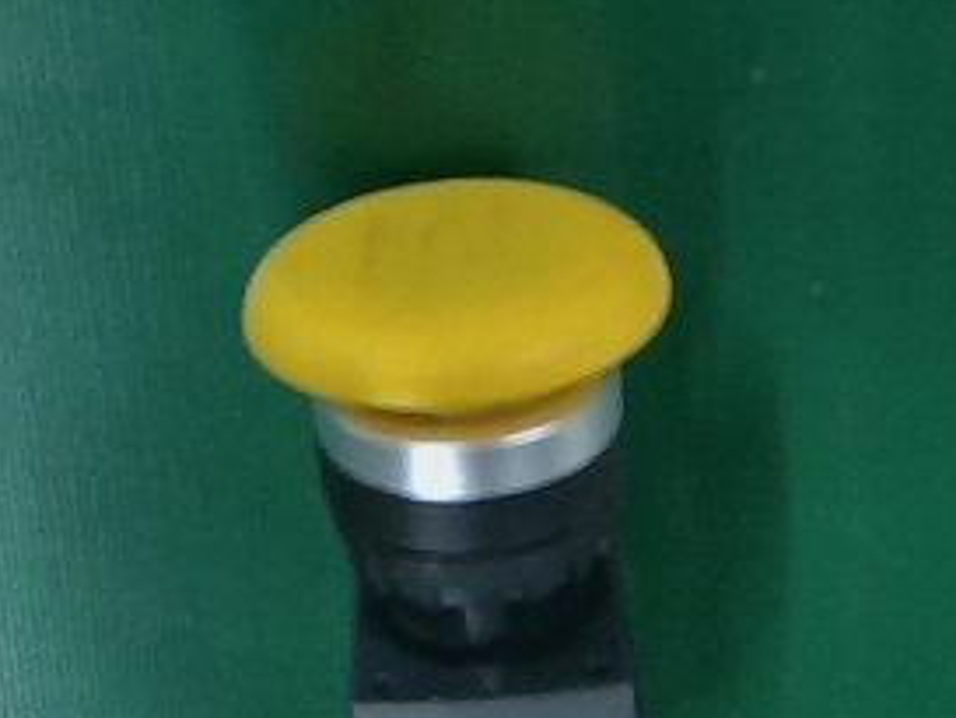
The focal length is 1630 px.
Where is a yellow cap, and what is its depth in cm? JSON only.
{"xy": [442, 299], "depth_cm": 15.2}
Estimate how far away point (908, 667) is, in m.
0.19
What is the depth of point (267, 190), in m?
0.17
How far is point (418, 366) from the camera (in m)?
0.15
